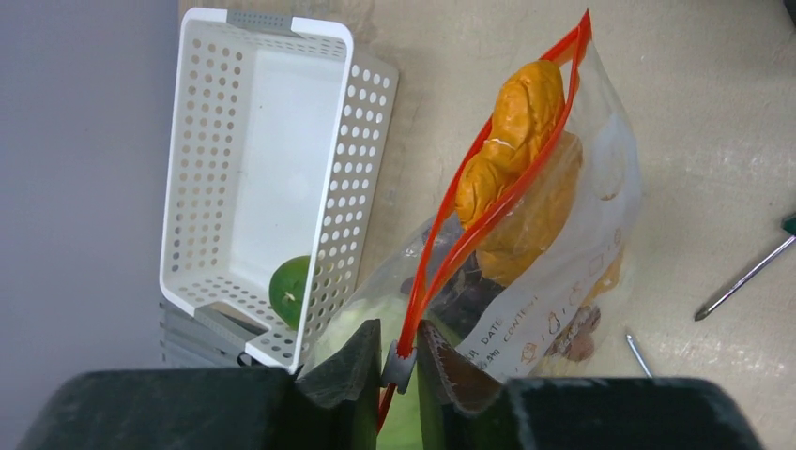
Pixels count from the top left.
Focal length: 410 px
I need to line up with the green round fruit located at (291, 289). How far sideways?
A: 4 inches right
B: 4 inches left
-> B: 4 inches left
I need to line up with the zip-top bag located at (573, 253). How far sideways?
A: 3 inches left
B: 3 inches right
-> B: 3 inches right
how much distance between gripper fingers and the white basket located at (357, 141)
A: 9 inches
B: 16 inches
-> A: 9 inches
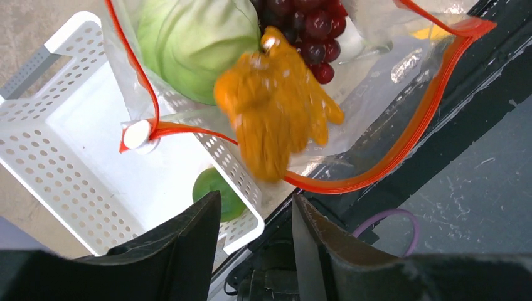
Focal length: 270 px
how much distance between gripper fingers and the pale green cabbage located at (194, 37)
A: 2 inches
B: 4 inches
-> B: 4 inches
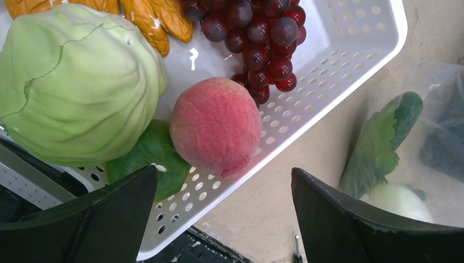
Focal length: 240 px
how much distance between gripper fingers and the pale green cabbage located at (76, 82)
A: 7 inches
B: 4 inches
C: 21 inches
D: 12 inches
-> B: 4 inches
